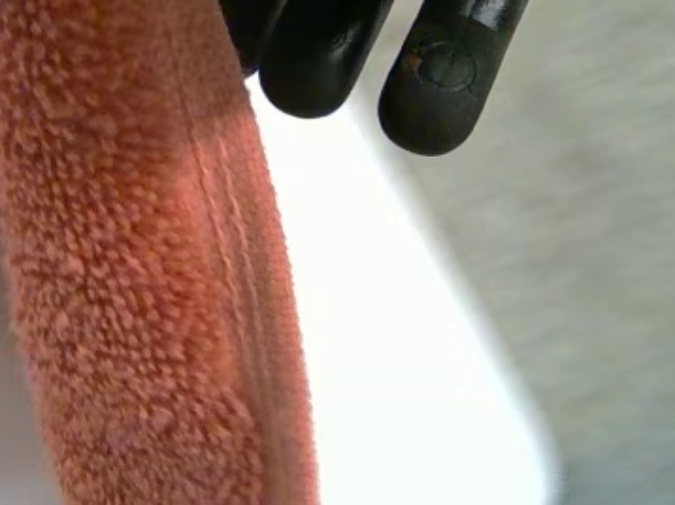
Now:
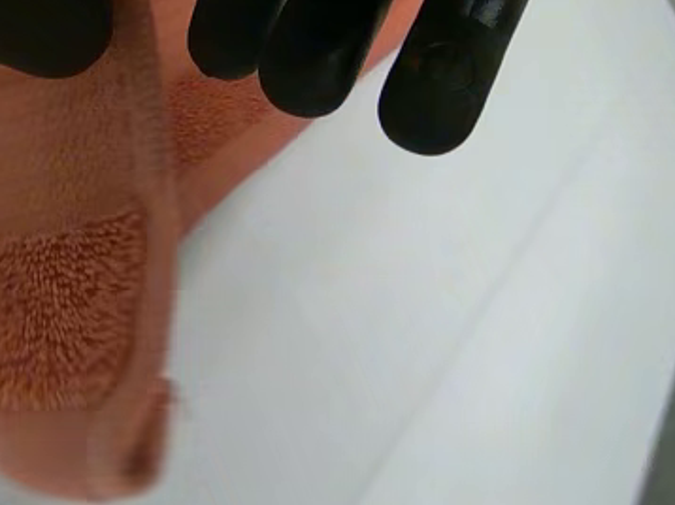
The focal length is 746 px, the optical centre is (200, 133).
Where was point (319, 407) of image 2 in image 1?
out of view
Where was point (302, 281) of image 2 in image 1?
out of view
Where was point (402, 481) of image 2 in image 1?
out of view
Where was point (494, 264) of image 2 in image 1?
out of view
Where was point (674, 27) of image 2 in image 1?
[502, 365]
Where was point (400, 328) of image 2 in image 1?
out of view
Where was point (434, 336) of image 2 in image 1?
out of view
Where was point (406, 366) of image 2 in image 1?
out of view
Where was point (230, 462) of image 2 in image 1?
out of view
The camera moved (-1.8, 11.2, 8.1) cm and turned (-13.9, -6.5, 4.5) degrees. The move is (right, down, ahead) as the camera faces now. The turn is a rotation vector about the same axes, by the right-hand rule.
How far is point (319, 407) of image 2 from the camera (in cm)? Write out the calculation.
Match in image 1: out of view, so can't triangulate
Depth ≈ 24.7 cm
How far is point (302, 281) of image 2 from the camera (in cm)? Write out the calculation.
Match in image 1: out of view, so can't triangulate
Depth ≈ 25.7 cm
